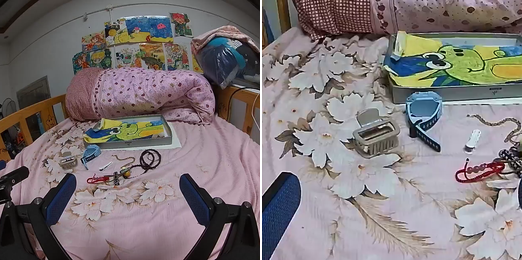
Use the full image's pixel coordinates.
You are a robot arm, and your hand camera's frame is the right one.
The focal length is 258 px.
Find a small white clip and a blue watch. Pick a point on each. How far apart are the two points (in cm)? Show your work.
Small white clip: pixel (473, 140), depth ~ 36.6 cm
Blue watch: pixel (423, 114), depth ~ 39.4 cm
Gap in the image plane ~ 8.0 cm
Depth gap = 39.4 - 36.6 = 2.8 cm
Straight-line distance = sqrt(gap in the image plane**2 + depth gap**2) = sqrt(8.0**2 + 2.8**2) = 8.5 cm
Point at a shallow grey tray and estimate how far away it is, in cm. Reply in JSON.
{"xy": [477, 93], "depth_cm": 44.7}
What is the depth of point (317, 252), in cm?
21.2
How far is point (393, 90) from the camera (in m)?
0.440
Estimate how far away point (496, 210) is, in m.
0.257
